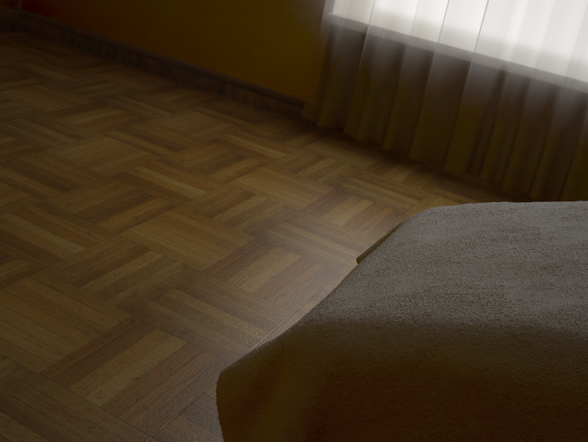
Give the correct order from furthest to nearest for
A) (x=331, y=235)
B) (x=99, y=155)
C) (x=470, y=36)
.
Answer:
(x=470, y=36) > (x=99, y=155) > (x=331, y=235)

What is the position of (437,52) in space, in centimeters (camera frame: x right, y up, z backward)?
(52, 61, -265)

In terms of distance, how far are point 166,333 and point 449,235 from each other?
0.65 metres

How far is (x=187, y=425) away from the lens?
138cm

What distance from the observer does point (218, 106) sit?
3120mm

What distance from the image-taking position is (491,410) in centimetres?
93

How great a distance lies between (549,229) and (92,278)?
3.36ft

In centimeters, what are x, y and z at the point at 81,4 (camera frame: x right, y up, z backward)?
(-102, 103, -350)

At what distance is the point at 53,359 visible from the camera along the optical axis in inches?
58.0

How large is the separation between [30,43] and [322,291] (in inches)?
90.7

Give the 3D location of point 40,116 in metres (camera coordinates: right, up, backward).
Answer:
(-0.89, 0.36, -2.63)

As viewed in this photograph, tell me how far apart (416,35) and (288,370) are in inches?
74.6

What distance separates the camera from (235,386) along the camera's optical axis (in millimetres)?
1131

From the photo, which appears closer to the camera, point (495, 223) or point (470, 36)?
point (495, 223)

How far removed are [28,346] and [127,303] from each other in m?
0.25

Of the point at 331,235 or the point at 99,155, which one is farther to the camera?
the point at 99,155

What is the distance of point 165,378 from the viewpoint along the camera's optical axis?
1.48 meters

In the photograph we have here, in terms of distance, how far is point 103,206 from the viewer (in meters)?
2.09

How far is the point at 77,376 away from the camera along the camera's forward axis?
1.44 m

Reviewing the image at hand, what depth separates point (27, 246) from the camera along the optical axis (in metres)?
1.82

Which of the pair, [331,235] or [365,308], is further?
[331,235]

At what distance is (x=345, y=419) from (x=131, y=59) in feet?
8.99

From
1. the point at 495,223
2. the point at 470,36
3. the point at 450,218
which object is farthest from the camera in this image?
the point at 470,36
